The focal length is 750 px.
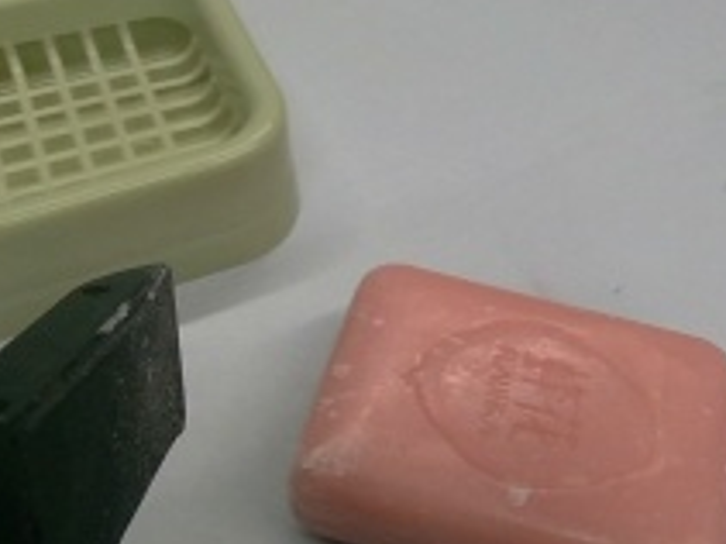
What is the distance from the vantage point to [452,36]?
0.797 feet

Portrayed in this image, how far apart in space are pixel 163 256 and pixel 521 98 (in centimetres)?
11.9

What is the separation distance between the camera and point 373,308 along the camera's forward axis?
14.3 centimetres

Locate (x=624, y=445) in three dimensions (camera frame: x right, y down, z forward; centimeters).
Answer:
(4.5, 3.0, 12.7)

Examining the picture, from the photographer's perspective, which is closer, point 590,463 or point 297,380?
point 590,463

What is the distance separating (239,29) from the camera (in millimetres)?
189

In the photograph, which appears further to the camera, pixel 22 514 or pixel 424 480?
pixel 424 480

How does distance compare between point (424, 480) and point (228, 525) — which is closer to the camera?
point (424, 480)

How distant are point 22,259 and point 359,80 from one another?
0.114 m

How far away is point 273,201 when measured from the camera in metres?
0.177

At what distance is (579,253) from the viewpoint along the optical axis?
0.190 meters

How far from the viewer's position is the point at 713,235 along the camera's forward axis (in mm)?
195

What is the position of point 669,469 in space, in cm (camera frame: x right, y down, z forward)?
(5.2, 3.4, 12.5)

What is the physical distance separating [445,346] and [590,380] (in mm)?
27

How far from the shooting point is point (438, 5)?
0.830ft

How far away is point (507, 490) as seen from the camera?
0.402 feet

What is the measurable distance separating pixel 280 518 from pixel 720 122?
0.572 ft
